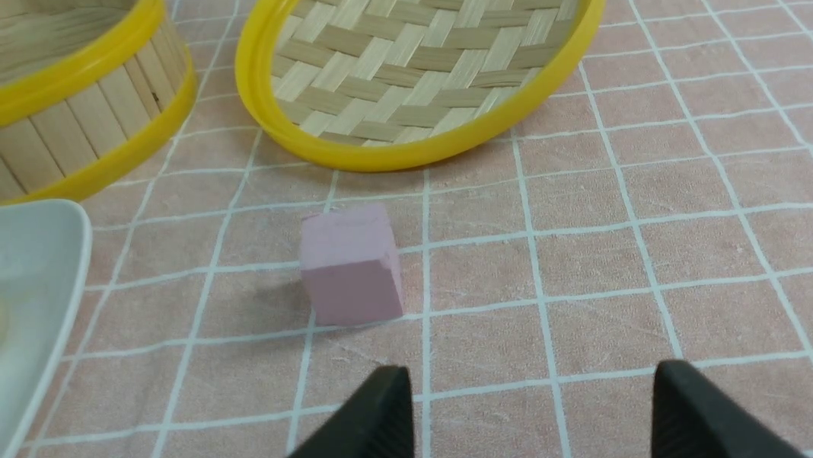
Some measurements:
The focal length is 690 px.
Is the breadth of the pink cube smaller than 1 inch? No
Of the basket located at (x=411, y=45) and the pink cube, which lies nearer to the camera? The pink cube
